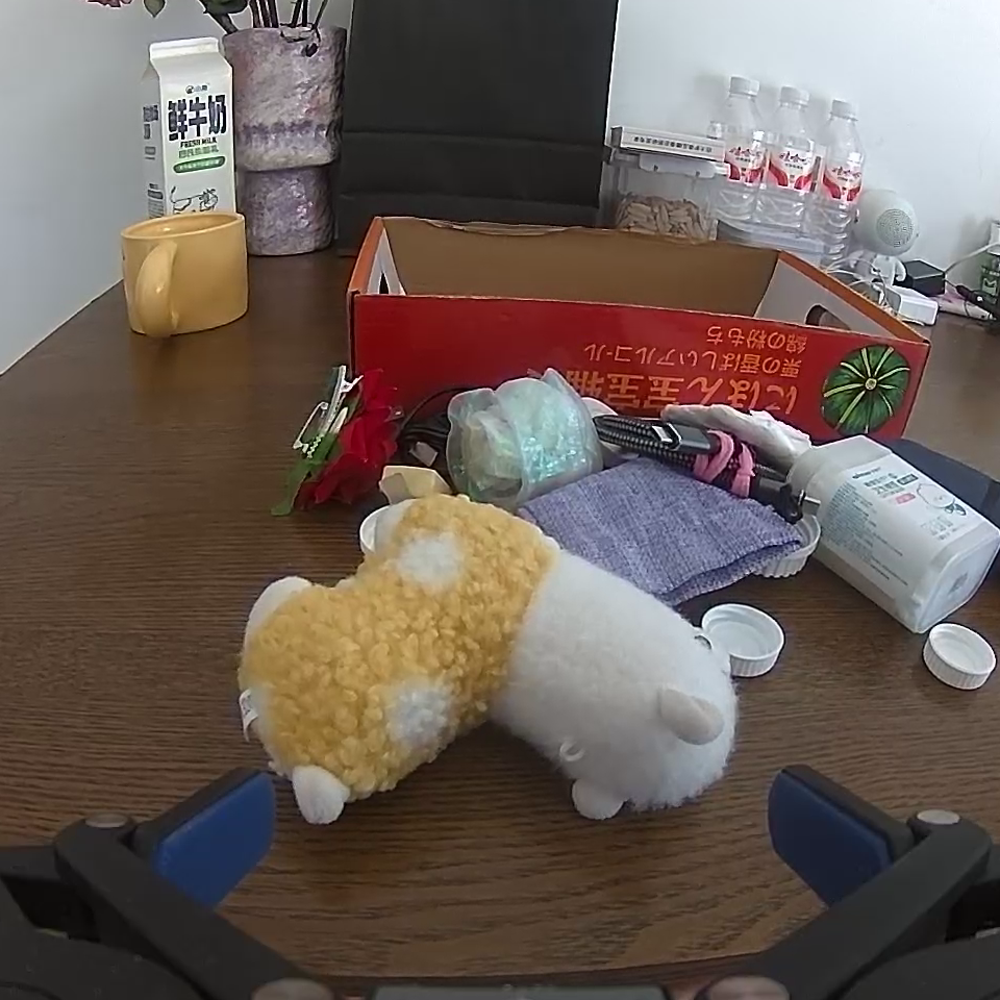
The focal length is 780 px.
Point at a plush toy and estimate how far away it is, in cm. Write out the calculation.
Pixel: (466, 621)
Edge pixels: (240, 661), (714, 654)
Size in pixels = sqrt((714 - 240)^2 + (661 - 654)^2) = 474 px
True size: about 12.6 cm
Distance from the camera = focal length * true size / size in pixels = 780 * 12.6 / 474 = 20.7 cm
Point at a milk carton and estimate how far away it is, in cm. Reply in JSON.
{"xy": [189, 80], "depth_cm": 54.9}
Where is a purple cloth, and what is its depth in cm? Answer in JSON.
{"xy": [669, 531], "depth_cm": 28.1}
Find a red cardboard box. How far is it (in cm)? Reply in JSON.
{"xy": [645, 320], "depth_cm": 37.2}
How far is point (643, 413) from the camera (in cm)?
40.8
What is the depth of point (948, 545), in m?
0.269
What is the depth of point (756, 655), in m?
0.259
